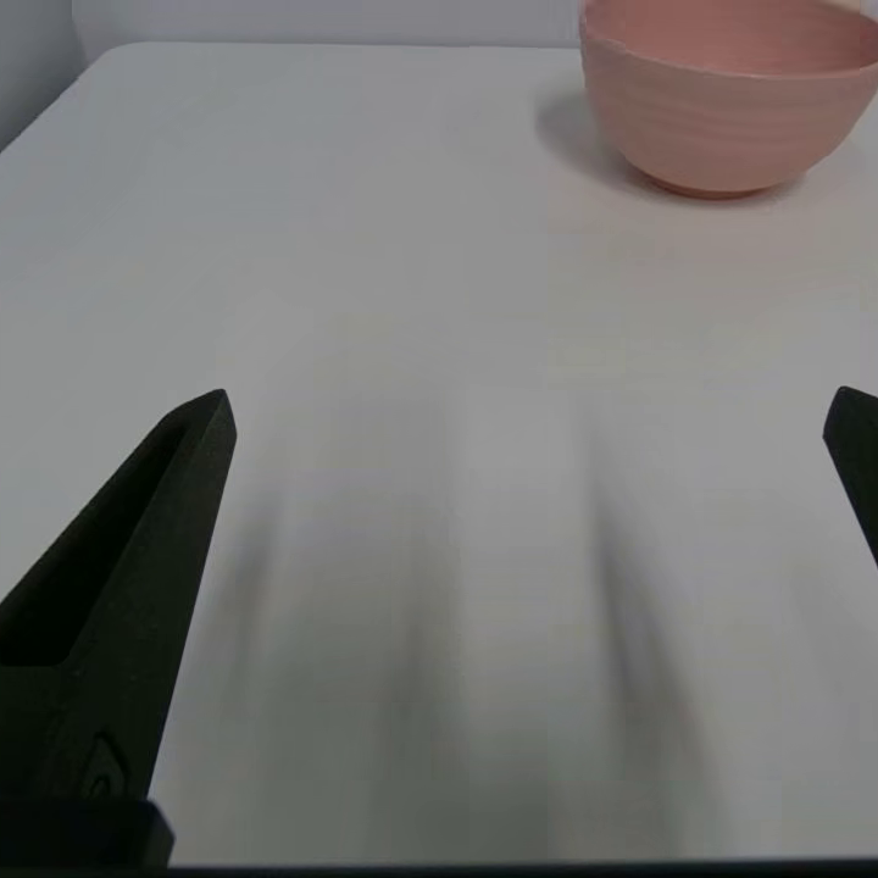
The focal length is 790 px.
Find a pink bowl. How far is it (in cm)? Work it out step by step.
Pixel: (732, 83)
Opposite edges: (588, 98), (872, 98)
Span in pixels = 872 - 588 = 284 px
Actual span ≈ 12.5 cm
Distance from the camera = focal length * actual span / span in pixels = 790 * 12.5 / 284 = 34.8 cm
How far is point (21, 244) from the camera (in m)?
0.355
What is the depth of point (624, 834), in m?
0.175
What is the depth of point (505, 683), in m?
0.202
